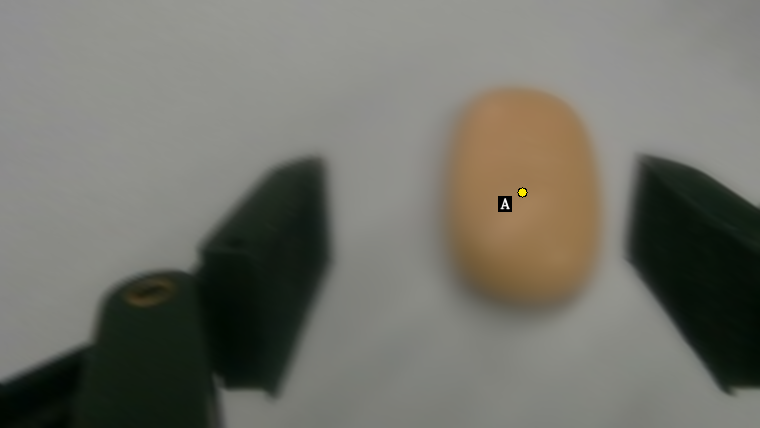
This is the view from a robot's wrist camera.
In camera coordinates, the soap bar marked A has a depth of 0.173 m.
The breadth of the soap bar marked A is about 0.057 m.
